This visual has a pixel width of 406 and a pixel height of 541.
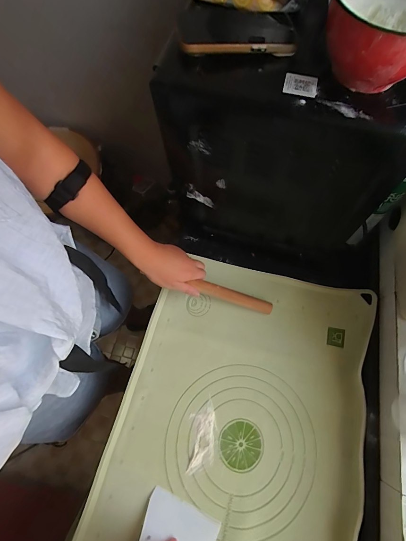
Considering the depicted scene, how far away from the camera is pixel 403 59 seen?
0.760 feet

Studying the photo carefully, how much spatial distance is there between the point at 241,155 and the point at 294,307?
336 mm

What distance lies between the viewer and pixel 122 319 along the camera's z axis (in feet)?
2.367

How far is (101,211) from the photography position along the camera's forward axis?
418 mm

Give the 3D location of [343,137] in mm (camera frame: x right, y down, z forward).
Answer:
(168, -157, 296)

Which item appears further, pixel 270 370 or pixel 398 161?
pixel 270 370

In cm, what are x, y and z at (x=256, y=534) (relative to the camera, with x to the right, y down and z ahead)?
(8.9, 42.4, 42.3)

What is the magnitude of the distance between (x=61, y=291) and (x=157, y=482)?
38.0 cm

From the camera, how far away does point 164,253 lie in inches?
19.14

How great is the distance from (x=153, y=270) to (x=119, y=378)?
71.7 centimetres

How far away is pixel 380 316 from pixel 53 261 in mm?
558

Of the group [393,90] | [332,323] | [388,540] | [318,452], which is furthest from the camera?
[332,323]

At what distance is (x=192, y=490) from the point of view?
44.9 cm

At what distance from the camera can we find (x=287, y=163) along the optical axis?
35.9 cm

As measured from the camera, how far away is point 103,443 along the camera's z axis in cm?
123.3

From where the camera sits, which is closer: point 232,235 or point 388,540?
point 388,540

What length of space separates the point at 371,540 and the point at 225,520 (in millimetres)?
219

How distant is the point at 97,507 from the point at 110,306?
0.336 metres

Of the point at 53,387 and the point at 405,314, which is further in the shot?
the point at 405,314

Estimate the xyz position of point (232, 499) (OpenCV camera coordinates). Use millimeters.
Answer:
(52, 379, 439)

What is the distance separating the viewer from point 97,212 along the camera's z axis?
16.36 inches

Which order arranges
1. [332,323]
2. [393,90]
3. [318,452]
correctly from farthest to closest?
1. [332,323]
2. [318,452]
3. [393,90]

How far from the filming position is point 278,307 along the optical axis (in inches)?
21.94
